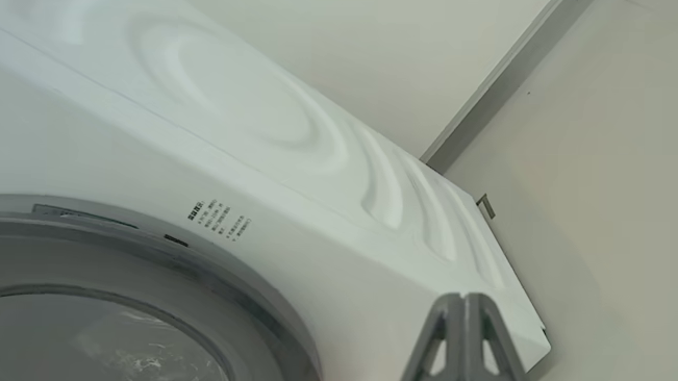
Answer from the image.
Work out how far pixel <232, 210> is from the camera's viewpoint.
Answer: 19.5 inches
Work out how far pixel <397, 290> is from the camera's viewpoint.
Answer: 21.5 inches
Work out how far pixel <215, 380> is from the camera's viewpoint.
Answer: 23.9 inches
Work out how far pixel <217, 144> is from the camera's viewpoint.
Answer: 21.0 inches
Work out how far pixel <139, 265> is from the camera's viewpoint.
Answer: 18.9 inches
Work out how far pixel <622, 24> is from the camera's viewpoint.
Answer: 35.1 inches
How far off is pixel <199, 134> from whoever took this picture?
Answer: 20.9 inches
